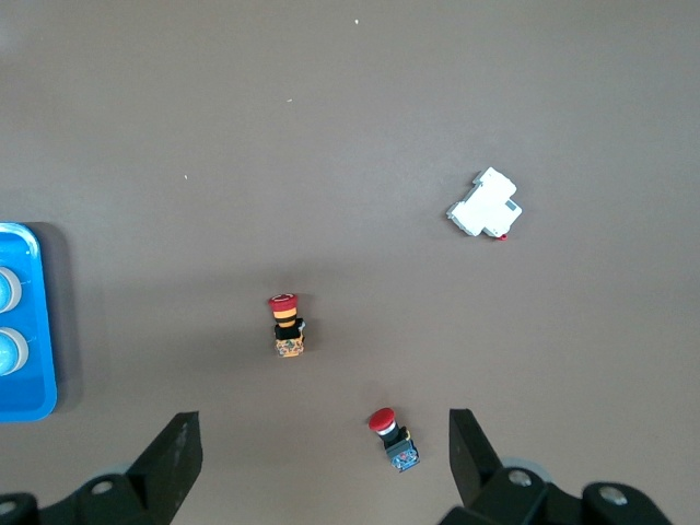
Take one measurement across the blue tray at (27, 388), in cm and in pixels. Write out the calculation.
Real span ~ 25.3 cm
Edges: (28, 230), (28, 420)
Span in the image = 420 - 230 = 190 px
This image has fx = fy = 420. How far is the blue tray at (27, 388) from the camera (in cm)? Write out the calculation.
Depth = focal length * real span / span in the image = 420 * 25.3 / 190 = 55.9 cm
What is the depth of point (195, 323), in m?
0.57
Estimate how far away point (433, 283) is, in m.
0.56
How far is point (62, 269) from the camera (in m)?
0.56
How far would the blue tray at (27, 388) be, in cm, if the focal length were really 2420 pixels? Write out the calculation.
Depth = focal length * real span / span in the image = 2420 * 25.3 / 190 = 322.2 cm
